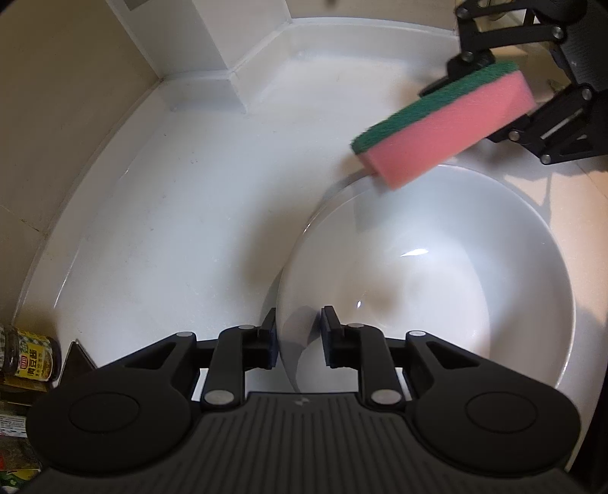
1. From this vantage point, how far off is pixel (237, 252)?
Its depth is about 242mm.
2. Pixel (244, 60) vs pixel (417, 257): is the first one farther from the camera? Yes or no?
Yes
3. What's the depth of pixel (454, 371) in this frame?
Around 64mm.
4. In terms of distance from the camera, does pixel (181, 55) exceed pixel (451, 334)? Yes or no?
Yes
